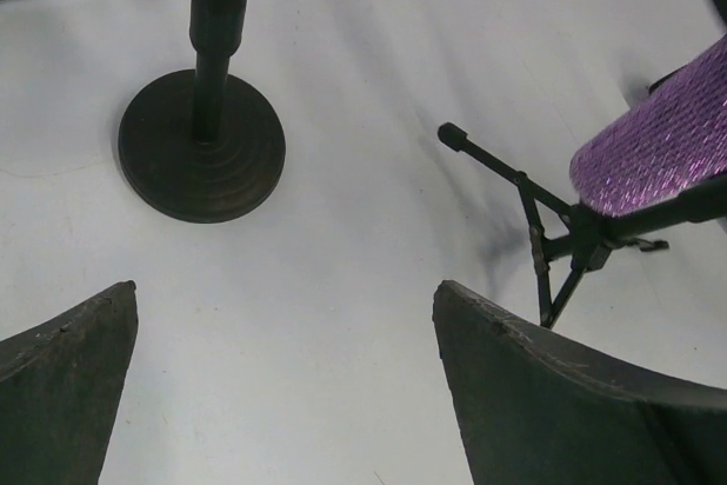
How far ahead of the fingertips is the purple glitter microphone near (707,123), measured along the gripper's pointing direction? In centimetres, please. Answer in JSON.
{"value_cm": 6.2}
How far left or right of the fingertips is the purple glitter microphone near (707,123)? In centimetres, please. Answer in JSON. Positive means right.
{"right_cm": 15.0}
